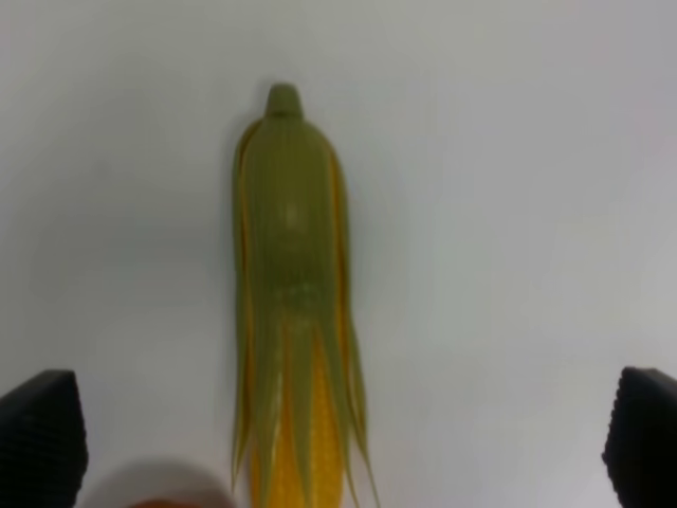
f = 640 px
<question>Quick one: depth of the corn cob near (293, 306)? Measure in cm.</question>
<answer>Depth: 23.3 centimetres.</answer>
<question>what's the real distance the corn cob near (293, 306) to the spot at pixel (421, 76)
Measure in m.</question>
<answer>That's roughly 0.130 metres.</answer>
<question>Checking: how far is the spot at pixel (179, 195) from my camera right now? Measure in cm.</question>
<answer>29.4 centimetres from the camera.</answer>
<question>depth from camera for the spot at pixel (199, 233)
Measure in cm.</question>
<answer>Depth: 29.0 centimetres.</answer>
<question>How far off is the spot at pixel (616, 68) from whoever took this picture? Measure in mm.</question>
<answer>It's roughly 286 millimetres from the lens.</answer>
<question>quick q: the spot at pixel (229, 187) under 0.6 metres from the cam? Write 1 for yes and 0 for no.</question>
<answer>1</answer>
